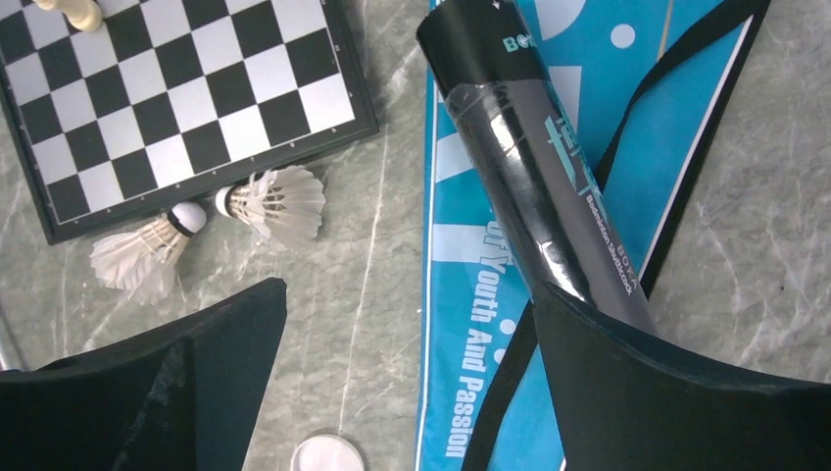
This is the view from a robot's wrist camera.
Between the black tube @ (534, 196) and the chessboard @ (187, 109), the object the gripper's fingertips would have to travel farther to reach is the chessboard.
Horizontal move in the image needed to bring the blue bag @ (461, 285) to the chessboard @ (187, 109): left.
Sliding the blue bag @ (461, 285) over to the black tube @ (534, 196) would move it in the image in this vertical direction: up.
